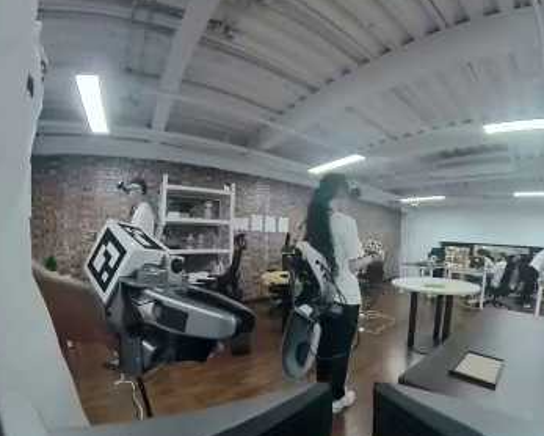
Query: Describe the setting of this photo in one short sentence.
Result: It is a large indoor workspace with a brick wall and a wooden floor.
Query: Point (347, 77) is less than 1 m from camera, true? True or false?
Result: False.
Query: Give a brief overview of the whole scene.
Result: A person with a long dark ponytail, a white top and dark trousers stands in the middle of an open workspace, wearing a headset and carrying equipment. A grey device with a black-and-white marker cube is in the foreground on the left, with another person in a headset and a white shelving unit behind it. On the right are a round white table, a dark tabletop and a group of people at desks in the background.
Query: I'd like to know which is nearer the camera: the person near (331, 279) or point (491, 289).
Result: The person near (331, 279).
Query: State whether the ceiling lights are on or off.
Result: They are on.
